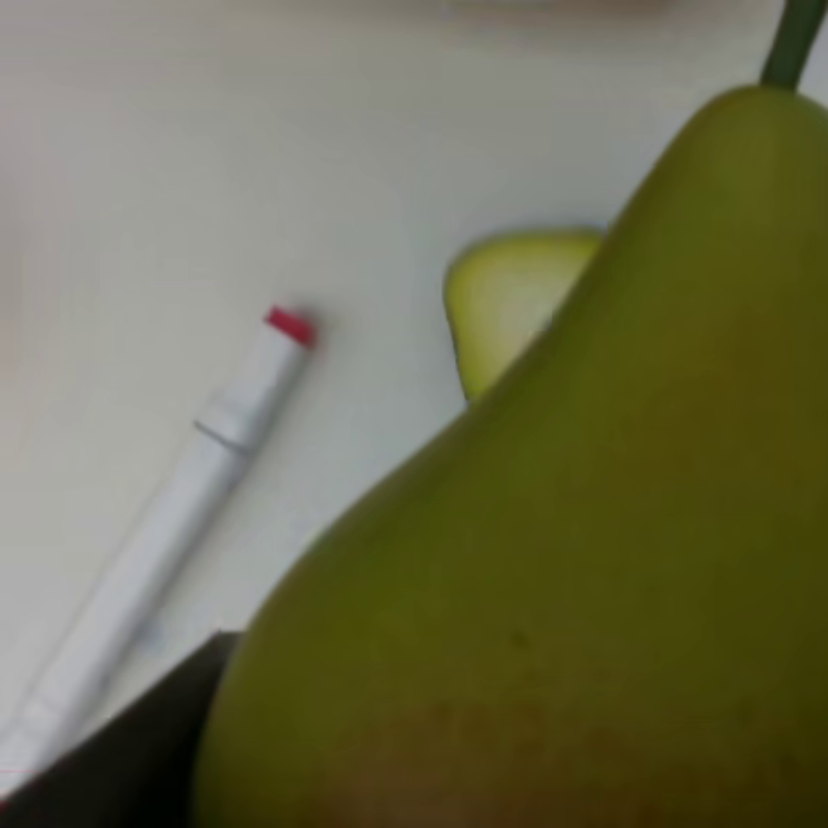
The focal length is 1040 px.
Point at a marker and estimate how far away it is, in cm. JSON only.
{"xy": [232, 426], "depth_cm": 27.3}
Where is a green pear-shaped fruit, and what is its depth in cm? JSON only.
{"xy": [508, 285], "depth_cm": 25.8}
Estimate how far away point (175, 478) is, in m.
0.27
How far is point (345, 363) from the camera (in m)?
0.29
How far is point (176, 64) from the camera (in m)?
0.29
